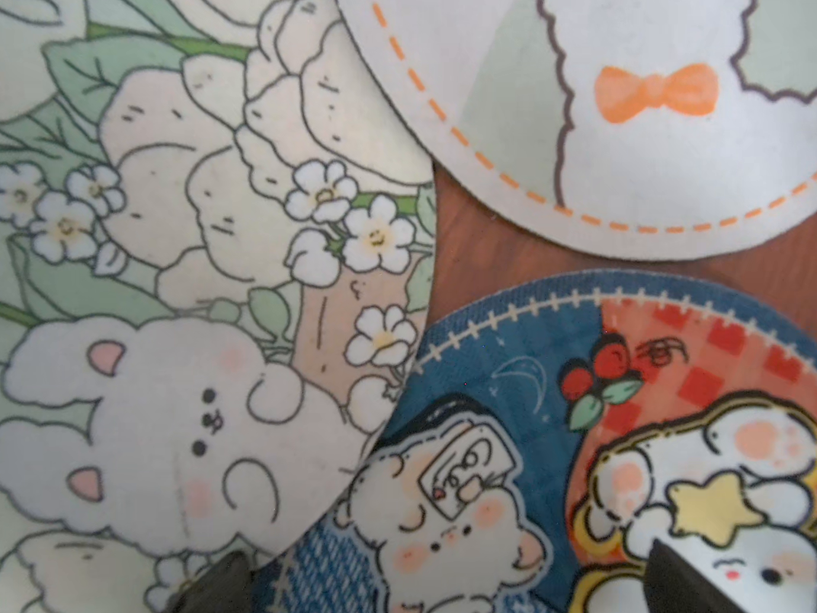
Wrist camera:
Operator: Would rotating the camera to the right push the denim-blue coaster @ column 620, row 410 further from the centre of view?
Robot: No
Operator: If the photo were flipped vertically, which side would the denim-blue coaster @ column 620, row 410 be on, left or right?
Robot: Right
